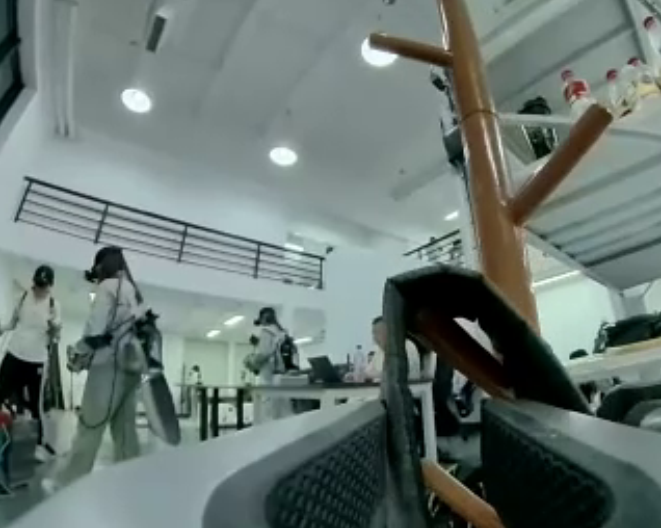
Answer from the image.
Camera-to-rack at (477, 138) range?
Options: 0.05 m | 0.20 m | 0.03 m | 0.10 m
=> 0.20 m
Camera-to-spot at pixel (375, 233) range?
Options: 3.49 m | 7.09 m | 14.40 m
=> 7.09 m
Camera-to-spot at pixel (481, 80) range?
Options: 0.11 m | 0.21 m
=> 0.21 m
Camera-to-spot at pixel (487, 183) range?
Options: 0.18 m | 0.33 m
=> 0.18 m
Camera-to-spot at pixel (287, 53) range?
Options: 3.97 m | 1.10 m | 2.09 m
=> 3.97 m
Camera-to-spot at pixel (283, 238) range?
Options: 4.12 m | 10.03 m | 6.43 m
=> 6.43 m
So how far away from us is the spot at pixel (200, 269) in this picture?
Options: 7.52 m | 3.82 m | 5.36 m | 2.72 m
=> 5.36 m
